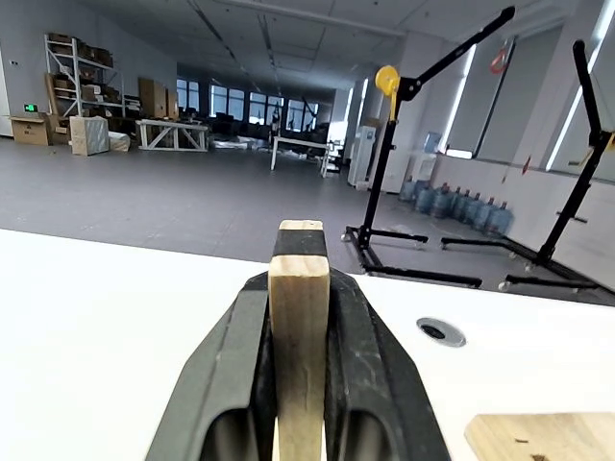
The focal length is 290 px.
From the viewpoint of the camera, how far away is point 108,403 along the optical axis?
8.77 inches

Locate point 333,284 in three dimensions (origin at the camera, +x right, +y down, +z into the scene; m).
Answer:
(0.007, 0.009, 0.078)

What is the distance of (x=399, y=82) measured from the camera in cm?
183.0

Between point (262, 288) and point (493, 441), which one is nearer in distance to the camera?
point (262, 288)

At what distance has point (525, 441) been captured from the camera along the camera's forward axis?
212 millimetres

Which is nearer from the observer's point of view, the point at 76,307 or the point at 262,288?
the point at 262,288

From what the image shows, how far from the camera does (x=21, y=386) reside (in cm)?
22.3

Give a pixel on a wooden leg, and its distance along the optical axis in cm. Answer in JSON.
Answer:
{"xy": [300, 327], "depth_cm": 6.8}

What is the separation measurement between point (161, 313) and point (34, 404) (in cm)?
13.0

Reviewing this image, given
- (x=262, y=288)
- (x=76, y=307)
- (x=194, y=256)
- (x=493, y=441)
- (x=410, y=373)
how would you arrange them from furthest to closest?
(x=194, y=256), (x=76, y=307), (x=493, y=441), (x=262, y=288), (x=410, y=373)

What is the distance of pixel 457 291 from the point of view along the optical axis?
486 mm

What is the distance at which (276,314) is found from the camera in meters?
0.067

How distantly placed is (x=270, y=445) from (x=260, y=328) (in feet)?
0.091

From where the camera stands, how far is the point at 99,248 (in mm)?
444

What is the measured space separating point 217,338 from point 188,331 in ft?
0.899

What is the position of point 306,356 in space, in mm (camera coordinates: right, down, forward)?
(0, 26, 71)

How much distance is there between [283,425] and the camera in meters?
0.080
